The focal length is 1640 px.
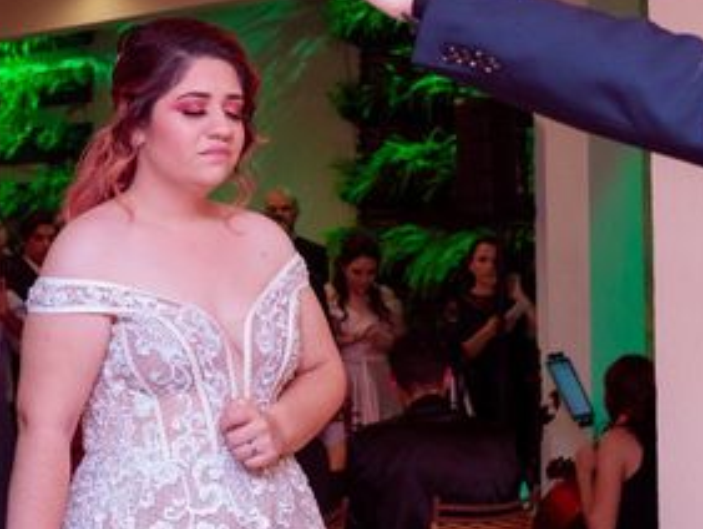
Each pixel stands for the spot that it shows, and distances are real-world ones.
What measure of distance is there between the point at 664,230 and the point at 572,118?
3.51 meters

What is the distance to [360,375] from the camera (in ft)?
26.0

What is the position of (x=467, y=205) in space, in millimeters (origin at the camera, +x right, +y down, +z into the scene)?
(628, -319, 8995)

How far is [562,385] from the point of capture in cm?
719

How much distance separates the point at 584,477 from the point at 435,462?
1.83ft

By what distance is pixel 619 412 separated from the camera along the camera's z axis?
5.19m

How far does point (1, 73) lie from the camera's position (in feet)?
43.6

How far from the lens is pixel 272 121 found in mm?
11519

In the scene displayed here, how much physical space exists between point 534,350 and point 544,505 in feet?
10.2

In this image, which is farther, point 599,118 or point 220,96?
point 220,96

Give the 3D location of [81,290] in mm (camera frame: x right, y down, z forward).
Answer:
(-440, 43, 2646)

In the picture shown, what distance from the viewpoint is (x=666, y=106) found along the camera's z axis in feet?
4.05

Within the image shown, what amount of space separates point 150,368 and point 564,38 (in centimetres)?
151

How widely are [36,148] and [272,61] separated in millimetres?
2583

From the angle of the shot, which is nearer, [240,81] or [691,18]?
[240,81]

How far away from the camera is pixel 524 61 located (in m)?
1.27

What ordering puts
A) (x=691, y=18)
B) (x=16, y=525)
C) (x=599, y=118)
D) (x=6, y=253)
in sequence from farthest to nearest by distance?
(x=6, y=253) → (x=691, y=18) → (x=16, y=525) → (x=599, y=118)

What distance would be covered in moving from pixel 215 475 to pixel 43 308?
0.39m

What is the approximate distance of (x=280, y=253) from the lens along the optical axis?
9.41 ft

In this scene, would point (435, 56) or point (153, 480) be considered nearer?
point (435, 56)

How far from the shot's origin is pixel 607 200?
8138 millimetres

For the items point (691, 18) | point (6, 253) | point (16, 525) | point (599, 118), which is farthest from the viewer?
point (6, 253)

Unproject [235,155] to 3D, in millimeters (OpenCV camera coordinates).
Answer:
(-197, -185, 2782)
